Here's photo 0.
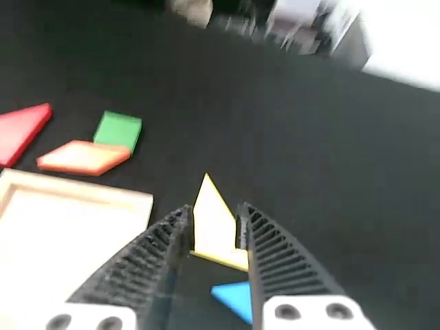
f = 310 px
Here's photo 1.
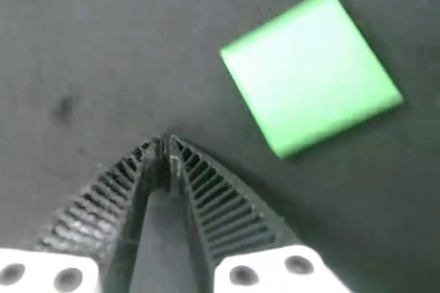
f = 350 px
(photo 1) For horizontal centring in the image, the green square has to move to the left.
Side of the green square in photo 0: left.
